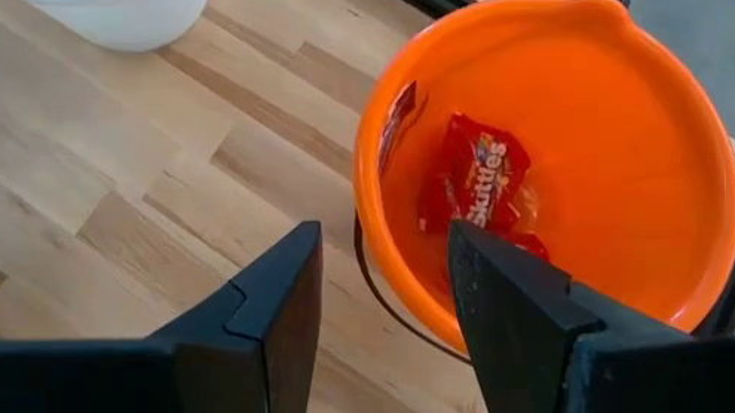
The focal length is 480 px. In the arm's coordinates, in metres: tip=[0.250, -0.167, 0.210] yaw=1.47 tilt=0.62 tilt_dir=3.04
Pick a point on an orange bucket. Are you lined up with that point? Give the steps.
Orange bucket: at (694, 189)
Where the gripper would land if lowered vertically: (372, 259)
Error right in the image: about 0.151 m
Error up in the image: about 0.032 m
Image right, in the arm's axes = (cos(yaw), sin(yaw)) = (cos(1.47), sin(1.47)) = (0.101, 0.995)
Image up, in the arm's axes = (-sin(yaw), cos(yaw)) = (-0.995, 0.101)
Move = error right * image right + error up * image up = 0.151 * (0.101, 0.995) + 0.032 * (-0.995, 0.101) = (-0.017, 0.153) m
Target = tip + move = (0.250, -0.167) + (-0.017, 0.153) = (0.233, -0.014) m
Length of the move = sqrt((-0.017)^2 + 0.153^2) = 0.154 m
Lined up (within 0.02 m)? 0.154 >= 0.02, so no
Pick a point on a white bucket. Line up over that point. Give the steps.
White bucket: at (129, 9)
Where the gripper would land if lowered vertically: (372, 259)
Error right in the image: about -0.138 m
Error up in the image: about 0.145 m
Image right, in the arm's axes = (cos(yaw), sin(yaw)) = (cos(1.47), sin(1.47)) = (0.101, 0.995)
Image up, in the arm's axes = (-sin(yaw), cos(yaw)) = (-0.995, 0.101)
Move = error right * image right + error up * image up = -0.138 * (0.101, 0.995) + 0.145 * (-0.995, 0.101) = (-0.158, -0.123) m
Target = tip + move = (0.250, -0.167) + (-0.158, -0.123) = (0.092, -0.290) m
Length of the move = sqrt((-0.158)^2 + (-0.123)^2) = 0.200 m
Lined up already (within 0.02 m)? 0.200 >= 0.02, so no
